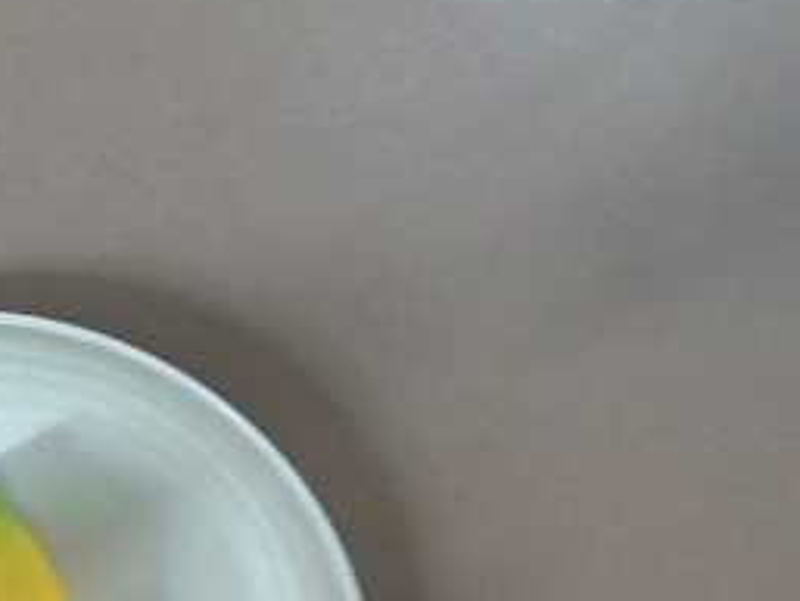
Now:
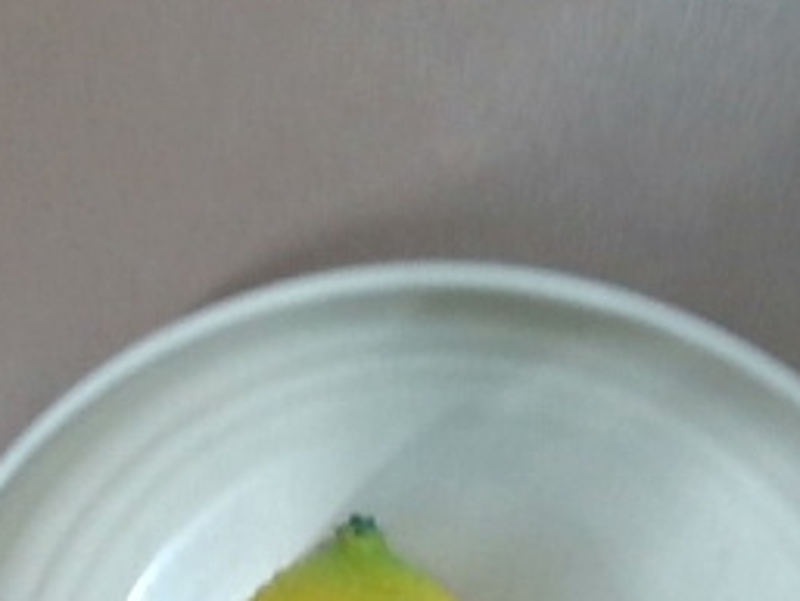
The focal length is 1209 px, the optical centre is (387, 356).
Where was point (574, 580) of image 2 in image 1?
[121, 542]
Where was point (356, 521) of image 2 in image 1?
out of view
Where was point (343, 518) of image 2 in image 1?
out of view
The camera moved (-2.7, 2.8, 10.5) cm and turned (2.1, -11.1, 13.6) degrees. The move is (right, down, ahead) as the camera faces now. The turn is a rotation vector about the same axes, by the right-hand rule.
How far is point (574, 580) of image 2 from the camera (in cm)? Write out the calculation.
Same point in image 1: (121, 542)
Lens distortion: small
With the camera's turn undone = (121, 542) rotated by (-2.1, 11.1, -13.6) degrees = (412, 613)
Parallax in x = 412 − 574 = -162 px
Pixels from centre = 412 − 387 = 25 px
Depth = (focal length × move right − pixels from centre × move ahead) ÷ parallax = (1209 × (-2.7) − 25 × 10.5) ÷ (-162) = (-3264.3 − 262.5) ÷ (-162) = -3526.8 ÷ (-162) = 21.8 cm
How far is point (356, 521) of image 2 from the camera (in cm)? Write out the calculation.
Same point in image 1: out of view, so can't triangulate
Depth ≈ 21.7 cm
